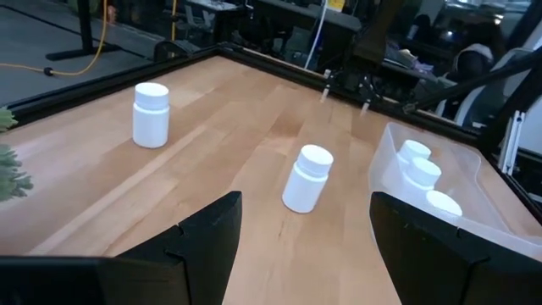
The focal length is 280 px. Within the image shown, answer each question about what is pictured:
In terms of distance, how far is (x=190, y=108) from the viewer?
0.46m

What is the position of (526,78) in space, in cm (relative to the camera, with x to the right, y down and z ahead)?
(56.1, -17.2, 60.3)

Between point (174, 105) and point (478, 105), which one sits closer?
point (174, 105)

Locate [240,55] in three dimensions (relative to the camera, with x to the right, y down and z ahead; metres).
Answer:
(-0.090, -0.276, 0.754)

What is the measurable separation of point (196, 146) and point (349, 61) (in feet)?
1.57

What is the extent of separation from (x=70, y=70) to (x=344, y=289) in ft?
9.80

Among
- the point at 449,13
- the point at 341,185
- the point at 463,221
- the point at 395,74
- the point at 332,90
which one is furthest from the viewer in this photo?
the point at 449,13

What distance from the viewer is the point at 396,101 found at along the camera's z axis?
0.80m

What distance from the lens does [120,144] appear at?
0.33 meters

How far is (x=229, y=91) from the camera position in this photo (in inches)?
21.91

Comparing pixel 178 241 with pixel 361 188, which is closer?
pixel 178 241

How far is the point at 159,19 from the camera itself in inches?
131.07

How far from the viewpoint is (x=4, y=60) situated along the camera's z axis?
221.8 centimetres

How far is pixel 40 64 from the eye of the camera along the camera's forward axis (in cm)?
232.7

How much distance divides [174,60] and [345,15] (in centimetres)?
88.1

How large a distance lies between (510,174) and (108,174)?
74.5cm

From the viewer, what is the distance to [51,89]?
6.816ft

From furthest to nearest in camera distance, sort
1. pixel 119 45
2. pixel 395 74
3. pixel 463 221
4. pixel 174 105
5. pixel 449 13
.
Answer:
pixel 119 45, pixel 449 13, pixel 395 74, pixel 174 105, pixel 463 221

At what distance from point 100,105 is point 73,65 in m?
2.75

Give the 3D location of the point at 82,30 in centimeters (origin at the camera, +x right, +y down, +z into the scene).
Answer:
(-191.4, -125.7, 271.3)

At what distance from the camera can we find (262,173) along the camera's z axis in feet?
1.18

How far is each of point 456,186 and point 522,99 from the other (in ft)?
1.06
